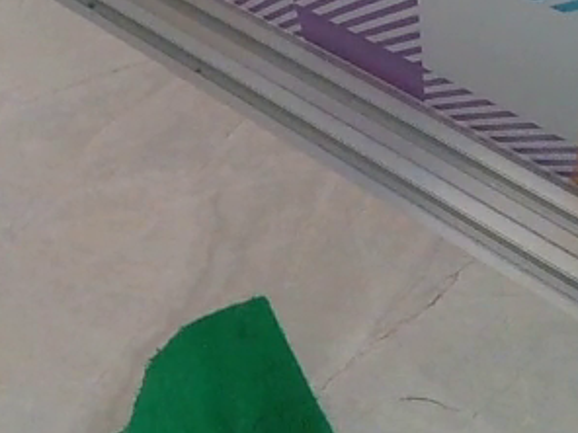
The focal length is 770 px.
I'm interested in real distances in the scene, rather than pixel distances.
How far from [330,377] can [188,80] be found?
18.2 cm

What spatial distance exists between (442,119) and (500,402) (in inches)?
6.42

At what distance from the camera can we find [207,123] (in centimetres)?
40.4

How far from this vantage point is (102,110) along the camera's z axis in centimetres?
42.2

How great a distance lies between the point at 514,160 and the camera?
0.41 metres

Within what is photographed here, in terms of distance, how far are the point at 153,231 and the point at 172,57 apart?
4.30 inches

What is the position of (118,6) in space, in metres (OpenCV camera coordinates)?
(-0.106, -0.129, 0.464)

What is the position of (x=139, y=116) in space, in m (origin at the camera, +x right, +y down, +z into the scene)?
(-0.083, -0.055, 0.416)

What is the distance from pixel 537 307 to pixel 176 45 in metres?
0.24

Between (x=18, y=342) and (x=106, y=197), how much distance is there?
87 millimetres

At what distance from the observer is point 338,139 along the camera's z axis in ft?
1.30

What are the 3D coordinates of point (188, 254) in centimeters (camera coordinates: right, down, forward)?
(-5.0, 1.9, 37.6)

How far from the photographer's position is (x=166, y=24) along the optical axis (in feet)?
1.46

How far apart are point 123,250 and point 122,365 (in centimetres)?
5.9

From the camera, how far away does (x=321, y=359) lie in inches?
13.49

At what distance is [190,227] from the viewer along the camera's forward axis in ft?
1.25

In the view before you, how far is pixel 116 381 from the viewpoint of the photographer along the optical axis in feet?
1.18

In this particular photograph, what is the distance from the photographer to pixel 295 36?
18.48 inches
